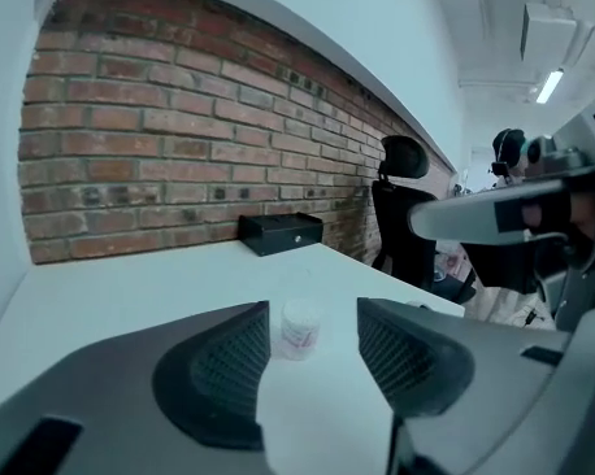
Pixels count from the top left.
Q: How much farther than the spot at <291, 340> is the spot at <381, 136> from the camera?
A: 29.2 inches
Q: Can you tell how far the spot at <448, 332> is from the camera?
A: 2.2 inches
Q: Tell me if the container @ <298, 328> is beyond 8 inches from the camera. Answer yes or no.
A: yes
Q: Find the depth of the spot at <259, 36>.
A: 15.7 inches
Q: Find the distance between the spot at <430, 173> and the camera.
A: 78.6 inches
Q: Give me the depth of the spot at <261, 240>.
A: 20.1 inches
